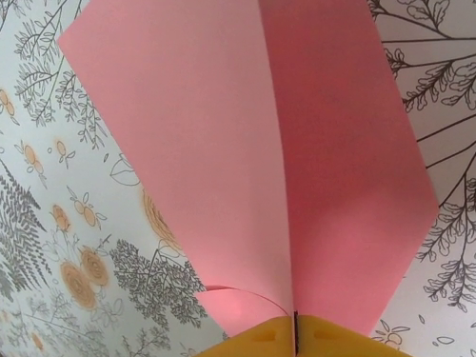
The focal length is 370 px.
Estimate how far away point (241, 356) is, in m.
0.070
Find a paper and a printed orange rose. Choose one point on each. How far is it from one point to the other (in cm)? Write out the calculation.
Paper: at (178, 85), depth ≈ 14.1 cm
Printed orange rose: at (76, 283), depth ≈ 27.0 cm
Difference across the image ≈ 15.7 cm
Depth difference = 27.0 − 14.1 = 12.9 cm
Straight-line distance = √(difference across the image² + depth difference²) = √(15.7² + 12.9²) = 20.3 cm
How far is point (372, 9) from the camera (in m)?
0.098
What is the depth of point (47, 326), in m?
0.345
